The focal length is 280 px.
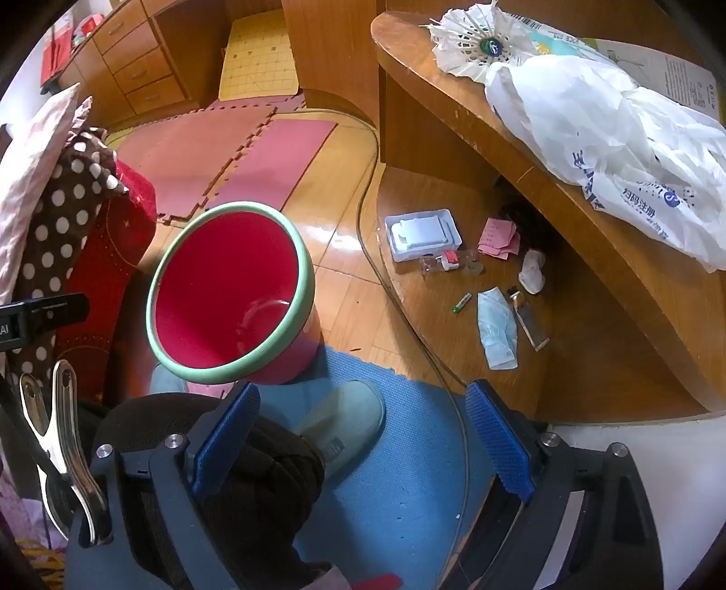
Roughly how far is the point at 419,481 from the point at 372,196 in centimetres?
64.2

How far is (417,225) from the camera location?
44.7 cm

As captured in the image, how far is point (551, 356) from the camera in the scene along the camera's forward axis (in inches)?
14.80

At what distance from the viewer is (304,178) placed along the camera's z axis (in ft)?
2.24

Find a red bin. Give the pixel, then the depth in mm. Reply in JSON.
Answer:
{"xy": [227, 290], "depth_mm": 454}

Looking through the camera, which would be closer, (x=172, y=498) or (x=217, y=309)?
(x=172, y=498)

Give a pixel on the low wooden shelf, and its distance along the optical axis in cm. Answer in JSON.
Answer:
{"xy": [590, 363], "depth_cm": 26.5}

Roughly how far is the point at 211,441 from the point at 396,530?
52.8cm

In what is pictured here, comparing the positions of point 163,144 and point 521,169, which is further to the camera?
point 163,144

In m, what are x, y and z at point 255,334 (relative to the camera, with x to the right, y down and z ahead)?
(-0.215, 0.064, 0.515)

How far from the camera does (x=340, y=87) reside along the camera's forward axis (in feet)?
2.08

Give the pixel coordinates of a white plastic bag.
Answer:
(612,150)

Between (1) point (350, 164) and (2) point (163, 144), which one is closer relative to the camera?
(1) point (350, 164)

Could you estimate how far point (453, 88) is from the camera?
0.11 meters

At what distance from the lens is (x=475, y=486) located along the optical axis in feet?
1.36

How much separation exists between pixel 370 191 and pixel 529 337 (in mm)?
499

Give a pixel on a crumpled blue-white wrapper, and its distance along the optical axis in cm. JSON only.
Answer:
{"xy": [497, 328], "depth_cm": 39.1}

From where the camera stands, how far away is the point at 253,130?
0.77 m

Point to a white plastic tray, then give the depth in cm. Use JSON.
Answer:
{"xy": [422, 233], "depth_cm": 44.2}

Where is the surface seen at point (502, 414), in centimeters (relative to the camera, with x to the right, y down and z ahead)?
(4.8, 3.9, 8.2)

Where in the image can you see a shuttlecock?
[476, 41]

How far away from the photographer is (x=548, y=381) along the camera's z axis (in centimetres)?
35.9

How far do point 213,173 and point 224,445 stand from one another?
88.2 centimetres
